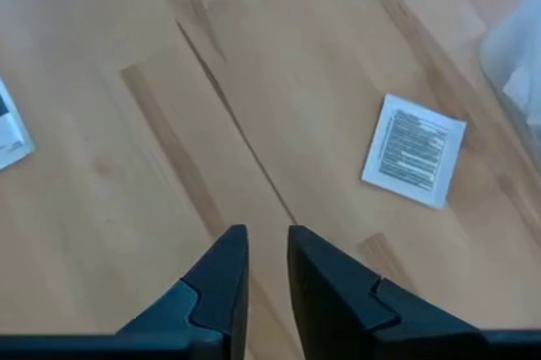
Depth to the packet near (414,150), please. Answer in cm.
24.8 cm or so.
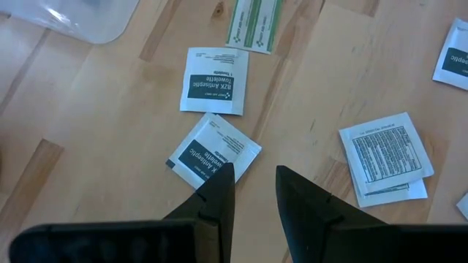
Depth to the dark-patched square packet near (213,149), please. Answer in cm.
18.8 cm or so.
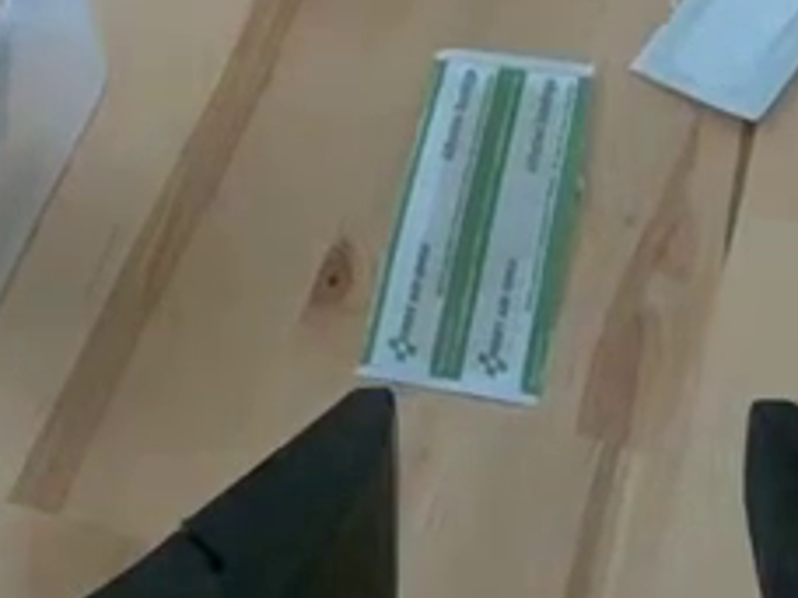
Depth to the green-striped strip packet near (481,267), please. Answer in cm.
25.6 cm or so.
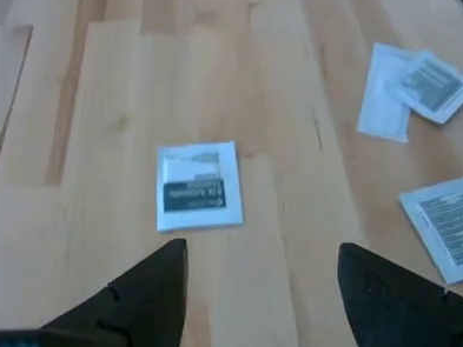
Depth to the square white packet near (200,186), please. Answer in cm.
23.2 cm or so.
